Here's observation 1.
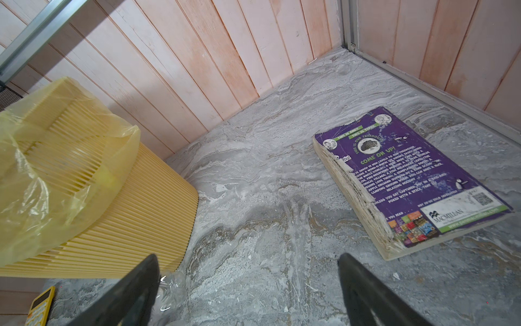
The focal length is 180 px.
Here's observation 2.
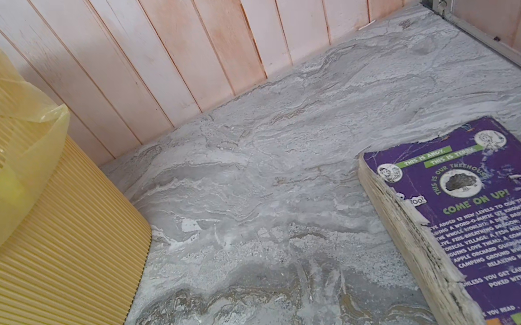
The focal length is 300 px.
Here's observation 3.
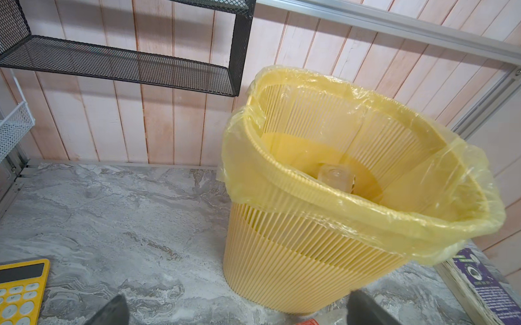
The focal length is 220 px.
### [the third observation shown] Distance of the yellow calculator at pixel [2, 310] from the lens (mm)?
~263 mm

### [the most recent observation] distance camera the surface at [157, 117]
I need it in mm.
~506 mm

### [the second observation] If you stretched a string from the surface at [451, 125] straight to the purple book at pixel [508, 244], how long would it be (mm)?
~149 mm

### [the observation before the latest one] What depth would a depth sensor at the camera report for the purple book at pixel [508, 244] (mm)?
~257 mm

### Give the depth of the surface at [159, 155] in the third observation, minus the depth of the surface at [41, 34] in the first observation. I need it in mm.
214 mm

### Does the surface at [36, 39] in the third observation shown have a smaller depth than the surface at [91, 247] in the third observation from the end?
No

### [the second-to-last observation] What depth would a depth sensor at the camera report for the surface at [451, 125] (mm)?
~370 mm

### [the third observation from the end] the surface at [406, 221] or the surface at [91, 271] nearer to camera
The surface at [406, 221]

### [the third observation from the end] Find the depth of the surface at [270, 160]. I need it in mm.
~396 mm

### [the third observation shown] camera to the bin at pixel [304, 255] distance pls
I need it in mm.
~244 mm

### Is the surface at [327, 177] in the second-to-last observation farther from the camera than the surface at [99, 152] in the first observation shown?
Yes

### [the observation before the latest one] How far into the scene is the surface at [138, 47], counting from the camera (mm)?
~500 mm

